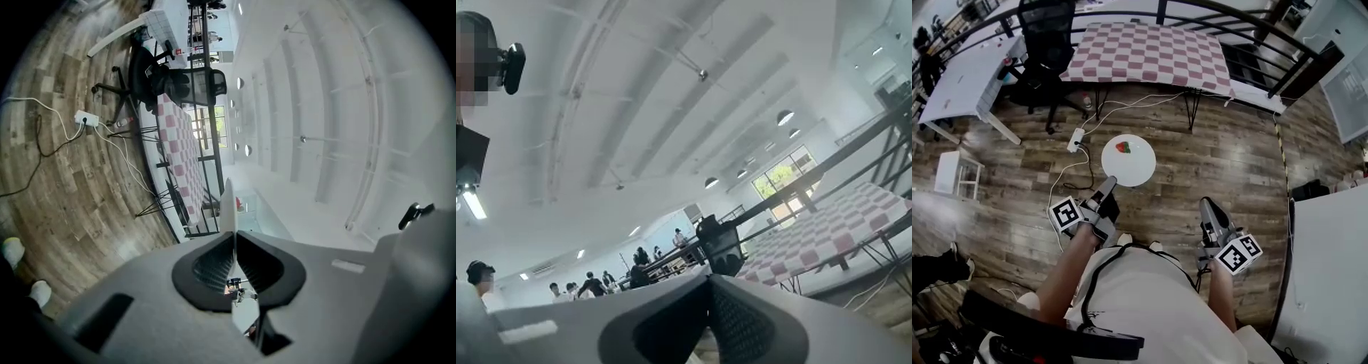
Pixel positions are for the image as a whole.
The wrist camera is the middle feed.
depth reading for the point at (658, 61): 2.88 m
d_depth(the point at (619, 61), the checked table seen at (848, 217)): 1.90 m
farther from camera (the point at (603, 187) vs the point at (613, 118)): The point at (603, 187)
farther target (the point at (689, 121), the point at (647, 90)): The point at (689, 121)
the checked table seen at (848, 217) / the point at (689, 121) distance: 4.79 m
